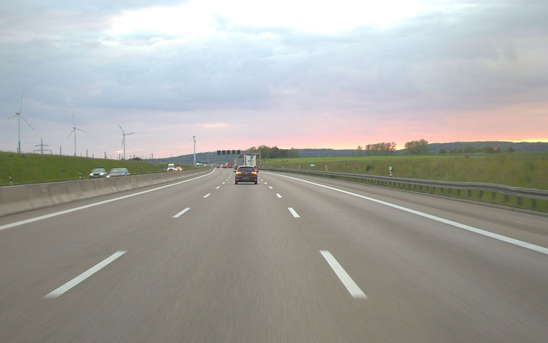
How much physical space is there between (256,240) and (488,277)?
757 cm

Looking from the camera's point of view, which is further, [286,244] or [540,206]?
[540,206]

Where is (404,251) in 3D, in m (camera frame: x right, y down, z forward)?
(2.33, 1.43, 18.61)

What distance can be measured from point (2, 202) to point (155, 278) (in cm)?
1580

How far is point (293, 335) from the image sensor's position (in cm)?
939

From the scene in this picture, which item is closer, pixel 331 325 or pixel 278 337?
pixel 278 337

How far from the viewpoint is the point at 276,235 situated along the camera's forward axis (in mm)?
22804

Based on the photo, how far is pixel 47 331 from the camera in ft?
31.6

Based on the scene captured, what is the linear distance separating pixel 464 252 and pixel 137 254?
5.73 meters

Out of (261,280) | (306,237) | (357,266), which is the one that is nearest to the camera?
(261,280)

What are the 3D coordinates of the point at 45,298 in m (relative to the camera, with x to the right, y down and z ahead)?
(-2.63, 1.45, 11.99)

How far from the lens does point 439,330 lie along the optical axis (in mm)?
9795

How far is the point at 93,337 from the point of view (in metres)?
9.24

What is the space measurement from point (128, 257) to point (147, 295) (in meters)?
4.91

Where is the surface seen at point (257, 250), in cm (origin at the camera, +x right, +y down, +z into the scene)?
(-30, 142, 1891)

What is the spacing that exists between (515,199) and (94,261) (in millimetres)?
23447

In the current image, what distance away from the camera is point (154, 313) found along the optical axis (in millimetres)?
10792

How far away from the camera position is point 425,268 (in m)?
15.7

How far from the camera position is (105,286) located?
13.2 m

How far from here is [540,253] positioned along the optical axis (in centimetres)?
1813

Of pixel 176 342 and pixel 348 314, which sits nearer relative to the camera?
pixel 176 342

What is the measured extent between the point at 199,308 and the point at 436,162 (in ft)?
198

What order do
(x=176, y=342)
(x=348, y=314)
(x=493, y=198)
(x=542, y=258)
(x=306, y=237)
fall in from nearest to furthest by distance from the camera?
(x=176, y=342) → (x=348, y=314) → (x=542, y=258) → (x=306, y=237) → (x=493, y=198)
